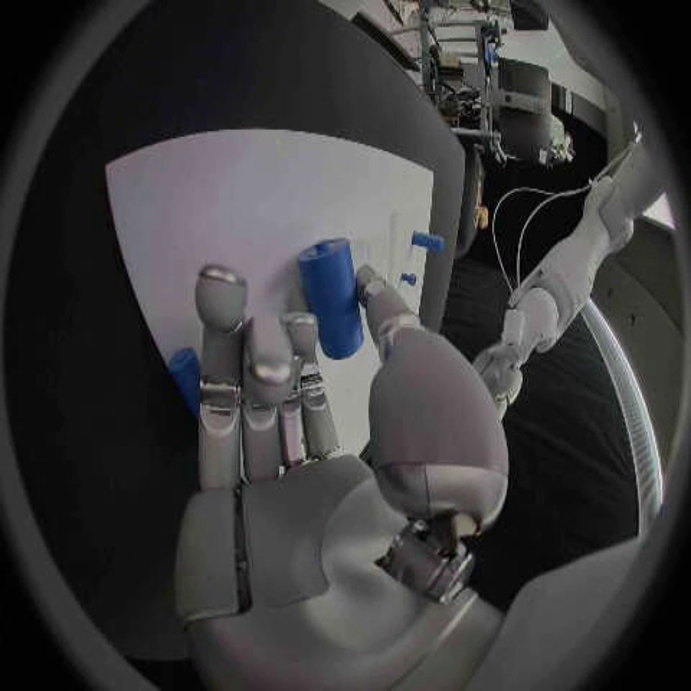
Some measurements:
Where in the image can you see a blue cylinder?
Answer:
<334, 298>
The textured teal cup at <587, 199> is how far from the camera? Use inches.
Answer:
Textured teal cup not visible
